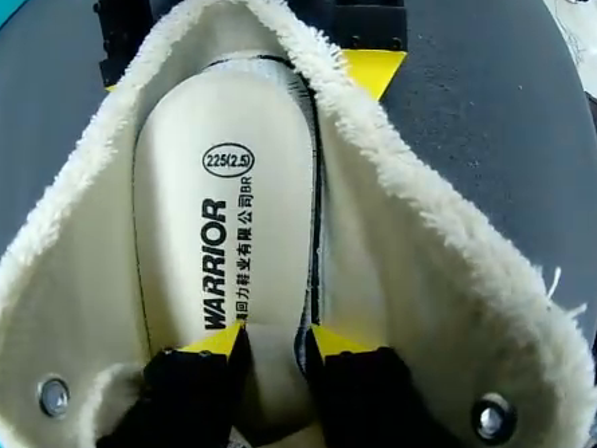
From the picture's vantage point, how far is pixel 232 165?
3.35 inches

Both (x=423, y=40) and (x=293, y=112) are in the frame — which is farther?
(x=423, y=40)

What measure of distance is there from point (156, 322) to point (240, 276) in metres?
0.037

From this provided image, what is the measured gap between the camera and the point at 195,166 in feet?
0.279

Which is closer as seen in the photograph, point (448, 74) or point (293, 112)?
point (293, 112)

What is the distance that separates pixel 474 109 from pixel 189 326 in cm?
15.0

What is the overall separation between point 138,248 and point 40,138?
0.463ft

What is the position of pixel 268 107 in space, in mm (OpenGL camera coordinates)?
(-9, 37, -85)

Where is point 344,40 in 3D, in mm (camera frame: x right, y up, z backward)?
(13, 49, -64)

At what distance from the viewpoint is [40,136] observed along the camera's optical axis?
0.125 metres

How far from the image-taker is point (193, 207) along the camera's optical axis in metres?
0.087

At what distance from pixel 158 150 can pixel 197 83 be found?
2.7 centimetres

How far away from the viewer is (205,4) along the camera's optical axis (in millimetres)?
68

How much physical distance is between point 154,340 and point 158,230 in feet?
0.136

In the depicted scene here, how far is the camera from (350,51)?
6.4 centimetres

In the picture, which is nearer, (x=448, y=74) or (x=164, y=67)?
(x=164, y=67)

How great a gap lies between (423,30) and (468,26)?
0.032 meters

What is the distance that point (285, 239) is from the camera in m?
0.090

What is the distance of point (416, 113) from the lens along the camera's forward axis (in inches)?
4.22

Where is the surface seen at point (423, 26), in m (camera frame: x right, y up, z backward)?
(0.064, 0.097, -0.105)

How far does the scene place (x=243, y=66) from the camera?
88 mm
